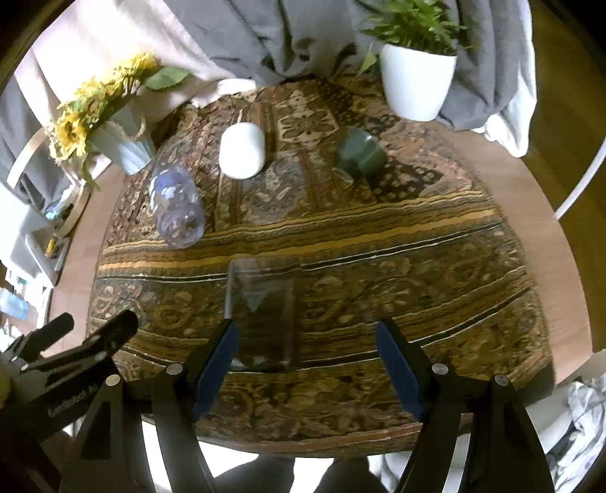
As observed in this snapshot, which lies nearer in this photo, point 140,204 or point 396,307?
point 396,307

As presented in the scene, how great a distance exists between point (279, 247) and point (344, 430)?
200 millimetres

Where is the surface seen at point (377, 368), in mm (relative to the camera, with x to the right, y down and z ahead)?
(66, 100, 185)

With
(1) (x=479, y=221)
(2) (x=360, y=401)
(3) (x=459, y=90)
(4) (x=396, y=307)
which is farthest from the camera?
(3) (x=459, y=90)

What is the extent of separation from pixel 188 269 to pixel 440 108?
1.673 ft

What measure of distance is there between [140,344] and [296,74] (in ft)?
1.909

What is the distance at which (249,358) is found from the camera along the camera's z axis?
205 millimetres

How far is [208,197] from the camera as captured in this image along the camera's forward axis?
317mm

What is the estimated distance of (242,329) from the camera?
0.220 meters

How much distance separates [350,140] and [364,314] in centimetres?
19.7

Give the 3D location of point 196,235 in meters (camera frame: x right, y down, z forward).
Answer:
(-0.135, -0.026, 0.269)

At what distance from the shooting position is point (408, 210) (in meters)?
0.257

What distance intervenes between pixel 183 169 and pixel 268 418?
323 millimetres

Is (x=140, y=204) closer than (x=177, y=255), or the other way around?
(x=177, y=255)

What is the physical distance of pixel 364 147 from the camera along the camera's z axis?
0.245 meters

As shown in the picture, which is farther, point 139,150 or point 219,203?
point 139,150

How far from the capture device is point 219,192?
1.044ft

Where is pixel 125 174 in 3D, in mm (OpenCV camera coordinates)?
(-444, -203, 424)

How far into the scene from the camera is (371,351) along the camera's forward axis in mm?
193

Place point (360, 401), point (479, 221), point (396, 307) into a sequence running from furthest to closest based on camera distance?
point (479, 221)
point (396, 307)
point (360, 401)

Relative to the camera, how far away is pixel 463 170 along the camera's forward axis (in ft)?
0.902

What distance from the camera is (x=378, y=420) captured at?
0.528 feet

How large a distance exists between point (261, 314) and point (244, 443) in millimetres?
135
